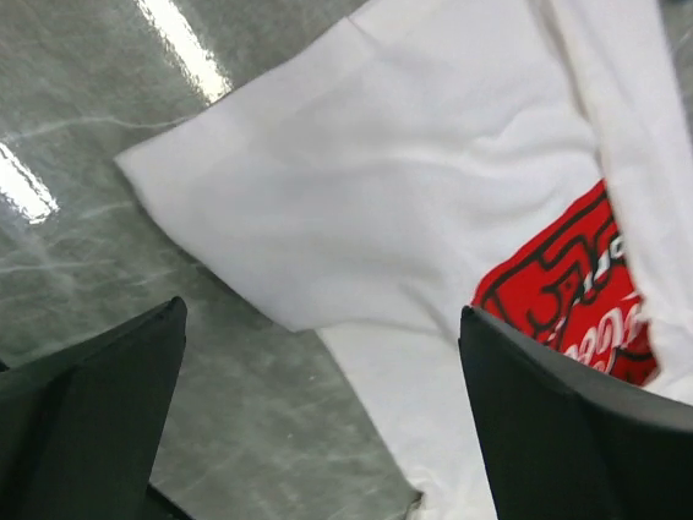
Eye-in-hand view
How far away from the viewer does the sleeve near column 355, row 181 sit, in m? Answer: That's 0.297 meters.
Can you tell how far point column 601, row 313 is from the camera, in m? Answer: That's 0.426 meters.
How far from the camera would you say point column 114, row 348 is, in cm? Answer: That's 10.4 centimeters.
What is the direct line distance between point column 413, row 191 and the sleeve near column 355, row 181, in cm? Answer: Roughly 4.3 centimeters.
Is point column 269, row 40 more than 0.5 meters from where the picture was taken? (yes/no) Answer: No
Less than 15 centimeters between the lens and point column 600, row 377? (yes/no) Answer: Yes
